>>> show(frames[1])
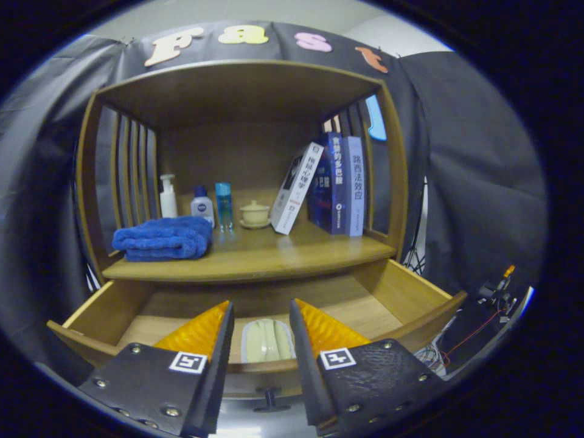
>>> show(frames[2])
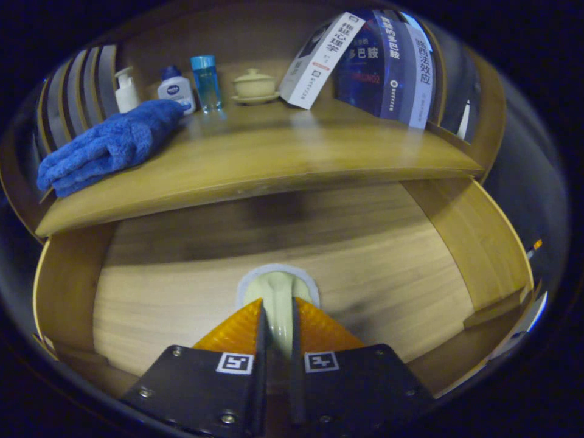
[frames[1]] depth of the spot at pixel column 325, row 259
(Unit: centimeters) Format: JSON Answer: {"answer_cm": 31.5}
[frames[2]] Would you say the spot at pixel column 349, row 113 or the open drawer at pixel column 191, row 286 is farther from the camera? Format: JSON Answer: {"answer": "spot at pixel column 349, row 113"}
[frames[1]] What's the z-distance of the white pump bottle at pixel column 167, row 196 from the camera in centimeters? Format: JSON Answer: {"answer_cm": 45.6}
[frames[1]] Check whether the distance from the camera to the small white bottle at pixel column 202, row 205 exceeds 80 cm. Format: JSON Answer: {"answer": false}
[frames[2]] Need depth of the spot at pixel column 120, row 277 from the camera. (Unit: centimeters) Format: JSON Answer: {"answer_cm": 17.2}
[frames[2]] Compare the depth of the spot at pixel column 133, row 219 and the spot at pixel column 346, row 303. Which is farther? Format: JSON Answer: {"answer": "spot at pixel column 133, row 219"}
